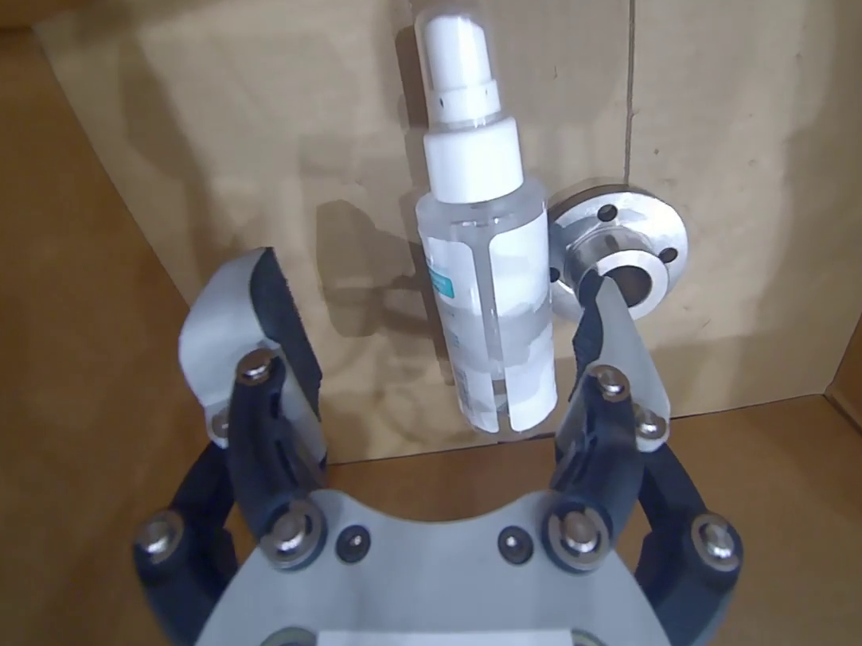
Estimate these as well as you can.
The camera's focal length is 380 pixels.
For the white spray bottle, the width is 1.4 in.
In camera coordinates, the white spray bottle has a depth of 4.1 in.
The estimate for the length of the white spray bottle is 5.1 in.
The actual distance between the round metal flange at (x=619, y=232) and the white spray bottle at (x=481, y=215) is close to 2.4 in.
